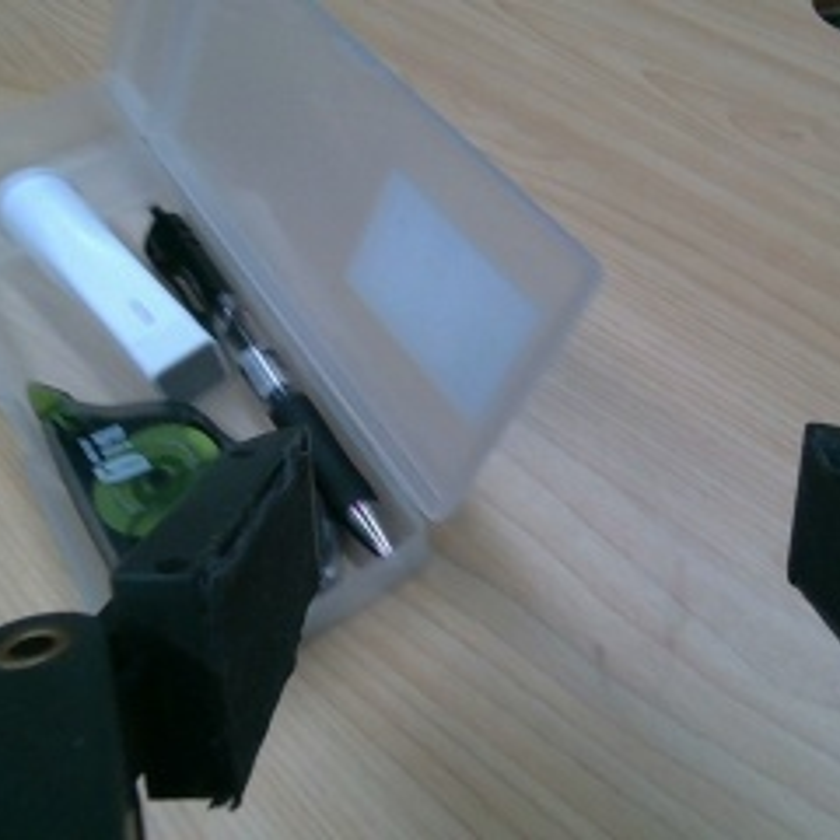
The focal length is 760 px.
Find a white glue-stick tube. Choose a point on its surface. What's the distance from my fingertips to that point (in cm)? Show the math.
Where the fingertips would meet: at (548, 464), depth ≈ 11.2 cm
White glue-stick tube: at (54, 225), depth ≈ 22.4 cm
Forward = object depth - fingertip depth = 22.4 - 11.2 = 11.2 cm
Right of the fingertips ≈ -13.7 cm
Down from the fingertips ≈ -6.4 cm
Straight-line distance = √(forward² + right² + down²) = √(11.2² + (-13.7)² + (-6.4)²) = 18.8 cm
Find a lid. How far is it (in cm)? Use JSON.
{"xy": [449, 344], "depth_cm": 21.9}
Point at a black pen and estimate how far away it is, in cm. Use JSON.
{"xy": [183, 264], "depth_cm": 23.0}
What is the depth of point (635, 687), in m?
0.17
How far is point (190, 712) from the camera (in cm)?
6.8
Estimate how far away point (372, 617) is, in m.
0.18
